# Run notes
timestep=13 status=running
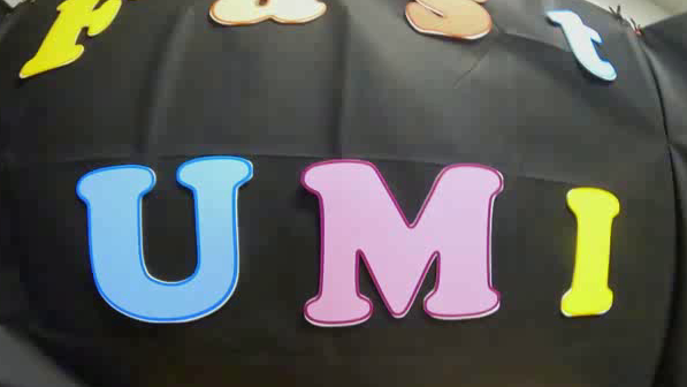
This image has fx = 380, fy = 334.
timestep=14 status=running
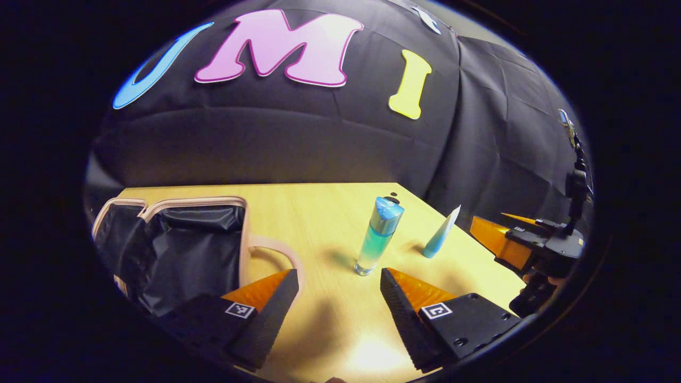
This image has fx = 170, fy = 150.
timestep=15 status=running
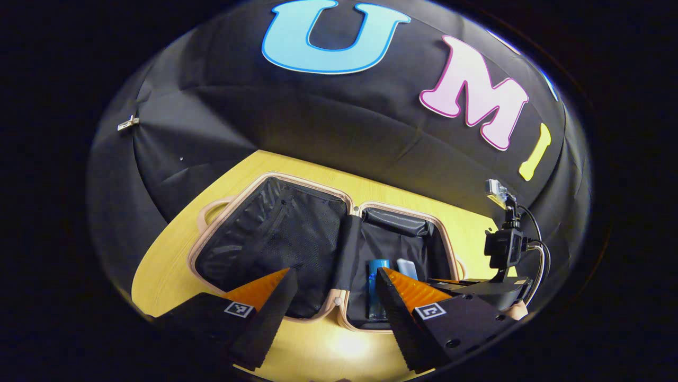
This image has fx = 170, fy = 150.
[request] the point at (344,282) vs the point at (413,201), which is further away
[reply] The point at (413,201).
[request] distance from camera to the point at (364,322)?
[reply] 0.209 m.
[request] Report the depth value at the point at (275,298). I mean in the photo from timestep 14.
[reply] 0.084 m.
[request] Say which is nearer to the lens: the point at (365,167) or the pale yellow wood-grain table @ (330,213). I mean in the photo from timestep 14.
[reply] The pale yellow wood-grain table @ (330,213).
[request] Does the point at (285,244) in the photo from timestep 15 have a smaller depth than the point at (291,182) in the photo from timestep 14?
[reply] Yes.
